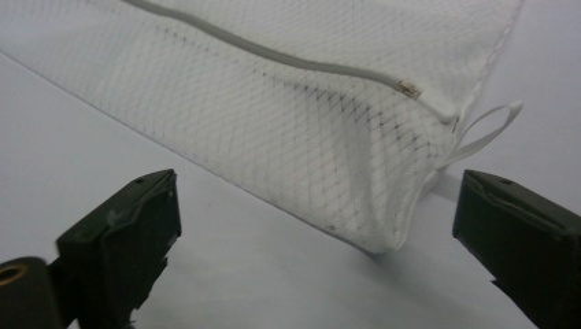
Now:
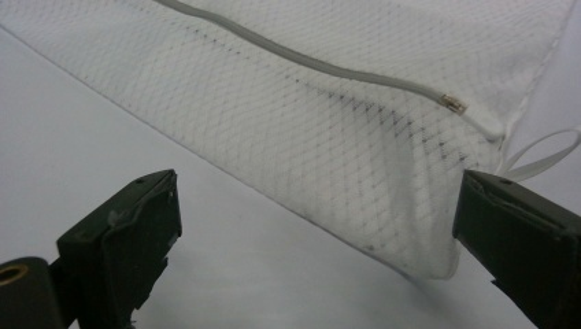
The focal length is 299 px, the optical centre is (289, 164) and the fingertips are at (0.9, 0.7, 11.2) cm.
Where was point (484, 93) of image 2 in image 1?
[439, 79]
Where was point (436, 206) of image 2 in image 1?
[391, 183]
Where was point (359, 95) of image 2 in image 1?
[322, 85]
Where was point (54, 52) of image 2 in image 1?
[24, 55]
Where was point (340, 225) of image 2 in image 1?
[303, 208]
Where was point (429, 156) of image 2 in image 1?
[385, 139]
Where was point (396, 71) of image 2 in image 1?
[358, 62]
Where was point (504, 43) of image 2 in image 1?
[460, 32]
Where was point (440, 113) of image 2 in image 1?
[396, 98]
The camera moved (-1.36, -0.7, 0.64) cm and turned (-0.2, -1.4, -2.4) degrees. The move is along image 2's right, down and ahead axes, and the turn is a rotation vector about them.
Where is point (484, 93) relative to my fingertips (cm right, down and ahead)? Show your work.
Match in image 1: (439, 79)
Lens distortion: small
Corrected for the turn = (439, 79) rotated by (0.2, 1.4, 2.4) degrees = (452, 83)
Shift in x = 452 - 484 = -32 px
Pixels from centre = 452 - 289 = 163 px
Depth = (focal length · move right - pixels from centre · move ahead) / shift = (299 · (-1.36) - 163 · 0.64) / (-32) = (-406.64 - 104.32) / (-32) = -510.96 / (-32) = 16.0 cm
Right of the camera = (x - centre x) · depth / focal length = (484 - 289) · 16.0 / 299 = 10.4 cm
Down from the camera = (y - centre y) · depth / focal length = (93 - 164) · 16.0 / 299 = -3.8 cm
Offset = (right, down, depth) - fingertips = (10.4, -3.8, 16.0) - (0.9, 0.7, 11.2) = (9.5, -4.5, 4.8) cm
Would the fingertips close on that exact spot? no
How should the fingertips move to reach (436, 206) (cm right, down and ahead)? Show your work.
Match in image 1: (391, 183)
Lens distortion: small
Corrected for the turn = (391, 183) rotated by (0.2, 1.4, 2.4) degrees = (398, 187)
Shift in x = 398 - 436 = -38 px
Pixels from centre = 398 - 289 = 109 px
Depth = (focal length · move right - pixels from centre · move ahead) / shift = (299 · (-1.36) - 109 · 0.64) / (-38) = (-406.64 - 69.76) / (-38) = -476.4 / (-38) = 12.5 cm
Right of the camera = (x - centre x) · depth / focal length = (436 - 289) · 12.5 / 299 = 6.1 cm
Down from the camera = (y - centre y) · depth / focal length = (206 - 164) · 12.5 / 299 = 1.8 cm
Offset = (right, down, depth) - fingertips = (6.1, 1.8, 12.5) - (0.9, 0.7, 11.2) = (5.2, 1.1, 1.3) cm
Would the fingertips close on that exact spot? no
